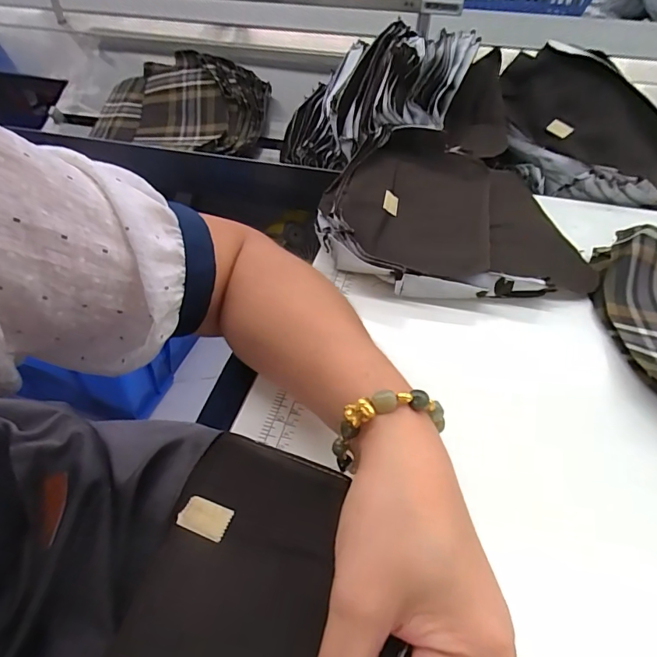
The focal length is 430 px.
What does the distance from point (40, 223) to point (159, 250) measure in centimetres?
6.2

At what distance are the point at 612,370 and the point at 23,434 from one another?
0.546m

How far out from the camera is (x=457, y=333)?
0.381 m

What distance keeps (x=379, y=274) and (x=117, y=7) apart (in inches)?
37.75

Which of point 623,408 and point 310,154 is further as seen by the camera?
point 310,154

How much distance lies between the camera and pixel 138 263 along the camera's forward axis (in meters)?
0.260

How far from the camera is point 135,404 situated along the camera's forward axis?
0.681 meters

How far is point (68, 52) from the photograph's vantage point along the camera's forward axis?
89.5 centimetres

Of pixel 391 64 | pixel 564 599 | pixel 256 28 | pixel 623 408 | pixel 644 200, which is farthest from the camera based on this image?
pixel 256 28

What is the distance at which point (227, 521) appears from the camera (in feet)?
0.820

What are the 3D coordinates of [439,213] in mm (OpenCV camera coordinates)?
(124, -128, 482)

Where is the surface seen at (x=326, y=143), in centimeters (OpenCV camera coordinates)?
(-0.3, -27.0, 63.0)

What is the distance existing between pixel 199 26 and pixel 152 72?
0.520 ft

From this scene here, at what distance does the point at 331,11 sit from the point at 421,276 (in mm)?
689

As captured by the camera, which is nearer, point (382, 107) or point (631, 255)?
point (631, 255)

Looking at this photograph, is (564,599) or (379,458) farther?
(564,599)

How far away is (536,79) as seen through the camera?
616 mm

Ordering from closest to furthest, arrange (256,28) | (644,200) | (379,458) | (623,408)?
(379,458), (623,408), (644,200), (256,28)

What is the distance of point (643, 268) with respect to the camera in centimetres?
40.0

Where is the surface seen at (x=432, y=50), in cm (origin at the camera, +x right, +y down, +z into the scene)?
(15.6, -41.6, 64.7)

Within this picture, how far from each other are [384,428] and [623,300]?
1.014 ft

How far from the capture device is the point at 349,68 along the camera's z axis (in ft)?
2.358

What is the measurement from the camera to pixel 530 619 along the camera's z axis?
295mm
